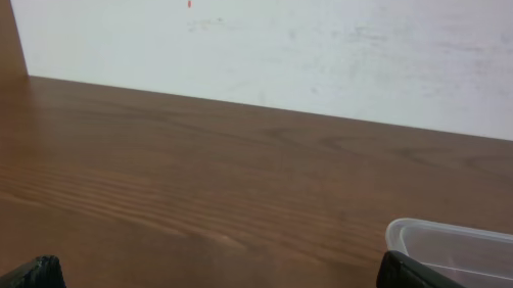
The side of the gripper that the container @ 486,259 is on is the right.
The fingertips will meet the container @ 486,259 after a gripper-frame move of 173 mm to the right, 80 mm down and 86 mm forward.
